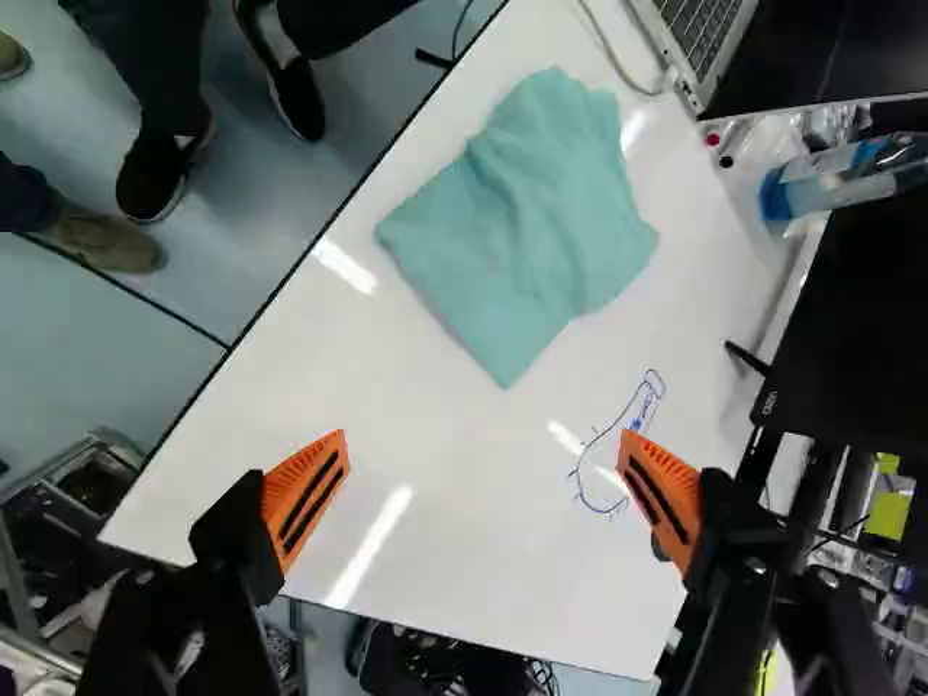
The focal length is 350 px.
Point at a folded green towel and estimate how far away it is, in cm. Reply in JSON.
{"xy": [529, 226], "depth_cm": 27.3}
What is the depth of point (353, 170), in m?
0.913
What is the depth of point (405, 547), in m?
0.254
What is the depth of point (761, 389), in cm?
42.9
